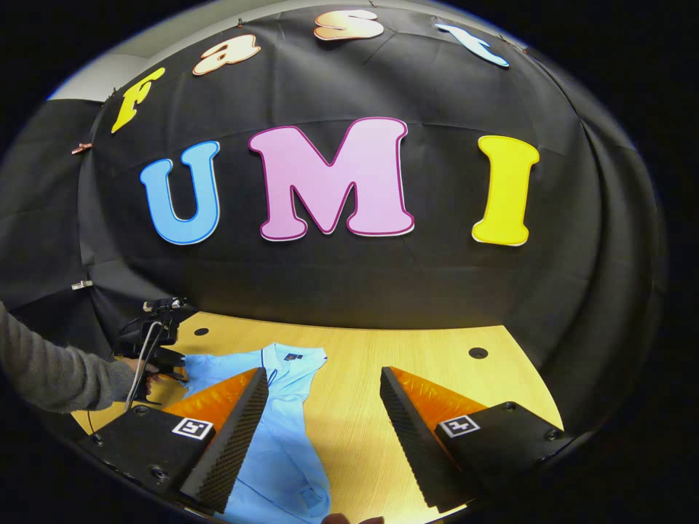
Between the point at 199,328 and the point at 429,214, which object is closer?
the point at 429,214

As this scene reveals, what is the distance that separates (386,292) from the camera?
0.598 metres

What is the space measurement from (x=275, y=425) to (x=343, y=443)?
0.401 ft

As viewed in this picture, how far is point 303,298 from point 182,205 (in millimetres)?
464

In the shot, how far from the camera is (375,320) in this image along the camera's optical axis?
2.134 feet

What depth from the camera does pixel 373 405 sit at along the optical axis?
0.367 meters

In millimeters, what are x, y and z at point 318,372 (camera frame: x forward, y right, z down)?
(476, -64, 288)

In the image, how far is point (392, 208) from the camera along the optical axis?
19.72 inches

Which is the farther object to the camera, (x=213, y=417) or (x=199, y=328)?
(x=199, y=328)

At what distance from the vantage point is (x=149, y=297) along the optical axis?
66.6cm

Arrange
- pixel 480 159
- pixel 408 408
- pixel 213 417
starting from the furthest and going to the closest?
pixel 480 159
pixel 408 408
pixel 213 417

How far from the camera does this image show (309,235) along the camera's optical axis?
1.779 feet

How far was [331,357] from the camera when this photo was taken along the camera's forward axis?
53.8 centimetres

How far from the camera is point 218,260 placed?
60.1 cm

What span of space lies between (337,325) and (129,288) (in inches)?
32.98

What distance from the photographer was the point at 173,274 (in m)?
0.650

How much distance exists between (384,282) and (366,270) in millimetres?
58

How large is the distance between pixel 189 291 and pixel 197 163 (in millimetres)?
519

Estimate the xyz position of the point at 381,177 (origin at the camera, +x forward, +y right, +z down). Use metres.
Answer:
(0.477, 0.073, -0.207)

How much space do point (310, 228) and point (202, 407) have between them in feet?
1.609

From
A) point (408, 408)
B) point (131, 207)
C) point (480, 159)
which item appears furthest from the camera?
point (131, 207)

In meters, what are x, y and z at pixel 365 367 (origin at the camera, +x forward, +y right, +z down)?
(0.494, 0.043, 0.278)

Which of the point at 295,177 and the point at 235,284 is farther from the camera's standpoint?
the point at 235,284
